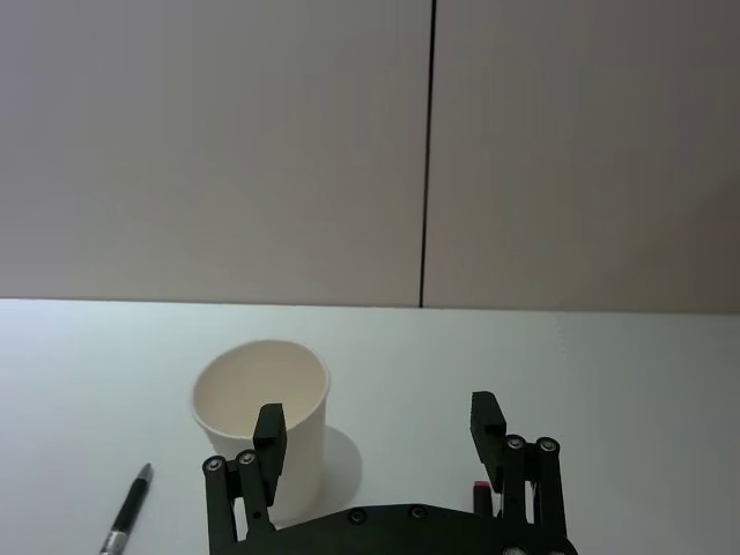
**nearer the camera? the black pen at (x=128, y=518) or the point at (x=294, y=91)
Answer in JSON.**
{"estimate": "black pen at (x=128, y=518)"}

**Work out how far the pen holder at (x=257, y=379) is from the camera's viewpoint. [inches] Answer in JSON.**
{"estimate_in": 13.2}

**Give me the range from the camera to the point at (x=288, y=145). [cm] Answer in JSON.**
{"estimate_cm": 44.4}

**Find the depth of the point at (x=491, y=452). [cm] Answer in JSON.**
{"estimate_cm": 15.2}

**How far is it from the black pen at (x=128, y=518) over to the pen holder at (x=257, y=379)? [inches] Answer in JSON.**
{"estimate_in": 5.4}

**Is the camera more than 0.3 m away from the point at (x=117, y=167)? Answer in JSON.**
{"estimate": true}

